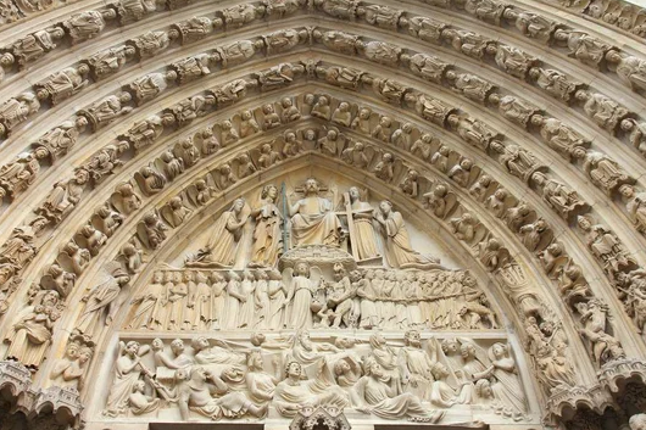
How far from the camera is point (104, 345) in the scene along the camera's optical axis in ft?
19.2

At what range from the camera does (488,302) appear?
6.60m

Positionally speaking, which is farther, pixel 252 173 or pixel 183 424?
pixel 252 173

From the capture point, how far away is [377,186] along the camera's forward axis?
8093 mm

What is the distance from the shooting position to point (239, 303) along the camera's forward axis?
6448 mm

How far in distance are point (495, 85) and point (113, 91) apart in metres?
4.27

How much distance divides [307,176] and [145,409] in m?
4.09

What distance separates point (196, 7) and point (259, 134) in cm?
173

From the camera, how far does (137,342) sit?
593cm

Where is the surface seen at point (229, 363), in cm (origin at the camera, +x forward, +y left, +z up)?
(573, 85, -135)

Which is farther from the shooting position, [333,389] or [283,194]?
[283,194]

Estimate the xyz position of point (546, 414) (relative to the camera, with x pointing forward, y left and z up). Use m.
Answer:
(5.25, -1.84, -1.64)

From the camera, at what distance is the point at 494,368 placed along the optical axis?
5.85 m

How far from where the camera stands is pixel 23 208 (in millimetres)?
5757

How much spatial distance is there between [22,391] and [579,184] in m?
5.24

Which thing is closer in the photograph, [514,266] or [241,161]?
[514,266]

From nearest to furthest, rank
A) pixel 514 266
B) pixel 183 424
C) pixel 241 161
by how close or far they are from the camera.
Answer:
pixel 183 424 → pixel 514 266 → pixel 241 161

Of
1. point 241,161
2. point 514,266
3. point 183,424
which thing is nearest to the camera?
point 183,424

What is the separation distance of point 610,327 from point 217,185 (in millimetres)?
4568

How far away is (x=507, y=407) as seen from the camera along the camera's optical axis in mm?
5476

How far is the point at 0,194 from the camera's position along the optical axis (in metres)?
5.50

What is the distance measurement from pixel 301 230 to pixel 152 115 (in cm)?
213

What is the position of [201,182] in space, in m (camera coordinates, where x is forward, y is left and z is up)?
(7.49, 1.43, 0.39)
